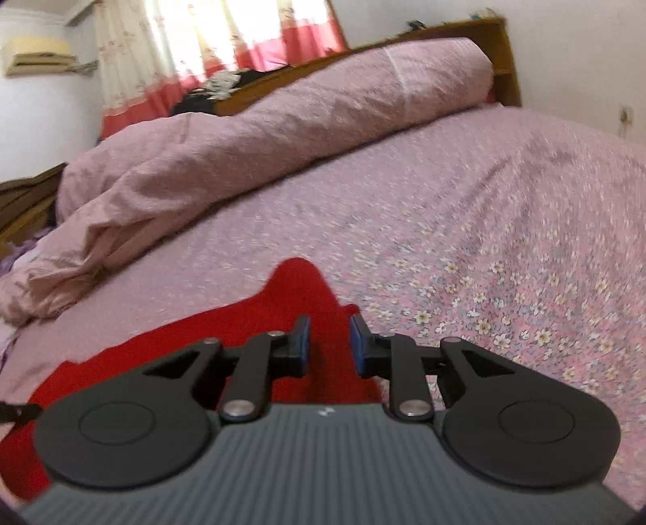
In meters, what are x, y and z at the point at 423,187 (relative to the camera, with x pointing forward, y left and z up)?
(0.364, -0.122, 0.081)

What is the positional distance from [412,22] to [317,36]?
2.633 ft

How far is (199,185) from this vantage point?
1.810 ft

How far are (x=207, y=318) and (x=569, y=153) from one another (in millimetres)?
464

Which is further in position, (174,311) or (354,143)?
(354,143)

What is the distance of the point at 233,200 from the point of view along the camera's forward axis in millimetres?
599

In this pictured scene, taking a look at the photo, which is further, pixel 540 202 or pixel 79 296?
pixel 79 296

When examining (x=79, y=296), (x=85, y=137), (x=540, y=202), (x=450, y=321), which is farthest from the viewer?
(x=85, y=137)

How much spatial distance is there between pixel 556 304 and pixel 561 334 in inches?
0.98

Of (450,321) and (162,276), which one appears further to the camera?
(162,276)

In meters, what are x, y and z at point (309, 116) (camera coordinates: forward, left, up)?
(0.545, 0.036, 0.262)

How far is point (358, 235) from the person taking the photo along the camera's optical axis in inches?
12.72

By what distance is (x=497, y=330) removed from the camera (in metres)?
0.17

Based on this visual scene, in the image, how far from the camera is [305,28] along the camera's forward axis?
1972 millimetres

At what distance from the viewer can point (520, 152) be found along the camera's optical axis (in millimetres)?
313

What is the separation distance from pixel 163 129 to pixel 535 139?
1246mm

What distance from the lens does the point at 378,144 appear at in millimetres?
566

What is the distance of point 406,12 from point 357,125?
2.34 m

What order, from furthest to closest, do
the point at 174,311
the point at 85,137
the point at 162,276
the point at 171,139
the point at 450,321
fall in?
the point at 85,137 > the point at 171,139 > the point at 162,276 > the point at 174,311 > the point at 450,321

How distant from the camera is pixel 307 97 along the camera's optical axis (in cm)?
57.1

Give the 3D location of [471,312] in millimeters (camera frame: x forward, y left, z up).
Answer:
(186, -98, -42)

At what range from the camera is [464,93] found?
22.25 inches

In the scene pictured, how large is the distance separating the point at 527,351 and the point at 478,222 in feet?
0.48
